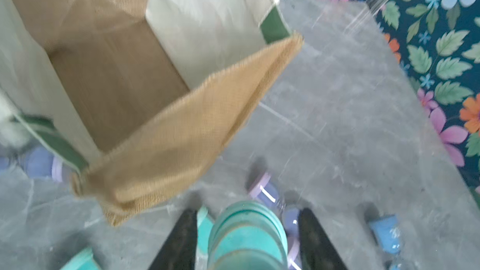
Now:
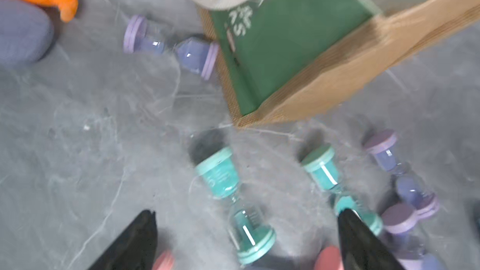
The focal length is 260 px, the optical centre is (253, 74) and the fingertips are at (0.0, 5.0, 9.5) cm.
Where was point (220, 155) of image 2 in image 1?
[73, 263]
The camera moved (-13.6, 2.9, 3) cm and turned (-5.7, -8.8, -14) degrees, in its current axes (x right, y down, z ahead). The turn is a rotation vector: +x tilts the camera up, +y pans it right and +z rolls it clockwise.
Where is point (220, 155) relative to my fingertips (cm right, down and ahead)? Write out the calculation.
In image 1: (73, 263)
Lens distortion: small
Without the rotation = (73, 263) rotated by (5.7, 8.8, 14) degrees = (103, 175)
Disparity in x = 103 − 220 = -117 px
Pixels from centre = 103 − 253 = -150 px
Depth = (focal length × move right − pixels from centre × move ahead) ÷ disparity = (260 × (-13.6) − (-150) × 3) ÷ (-117) = (-3536 − (-450)) ÷ (-117) = -3086 ÷ (-117) = 26.4 cm
Right of the camera ≈ -3.3 cm
Down from the camera ≈ 7.7 cm
From the fingertips = (right, down, depth) − fingertips = (-3.3, 7.7, 26.4) − (0.0, 5.0, 9.5) = (-3.3, 2.7, 16.9) cm
If I closed now, would that point be between the fingertips? no
